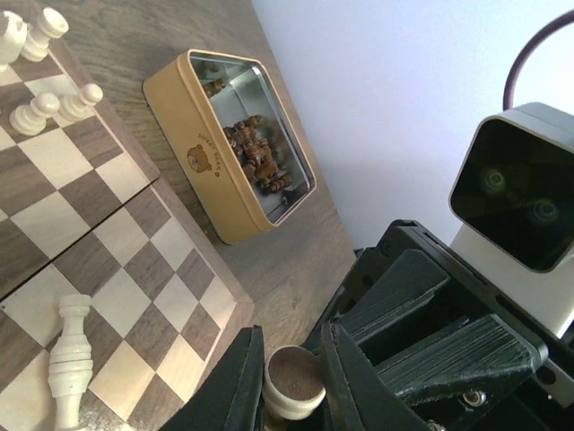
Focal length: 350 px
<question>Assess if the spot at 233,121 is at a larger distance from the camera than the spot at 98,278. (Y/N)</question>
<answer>Y</answer>
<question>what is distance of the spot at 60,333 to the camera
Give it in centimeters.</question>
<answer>Approx. 17.3 cm</answer>
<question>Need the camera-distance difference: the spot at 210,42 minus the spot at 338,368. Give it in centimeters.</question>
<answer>Approx. 41.2 cm</answer>
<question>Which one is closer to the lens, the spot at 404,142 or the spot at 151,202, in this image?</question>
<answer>The spot at 151,202</answer>
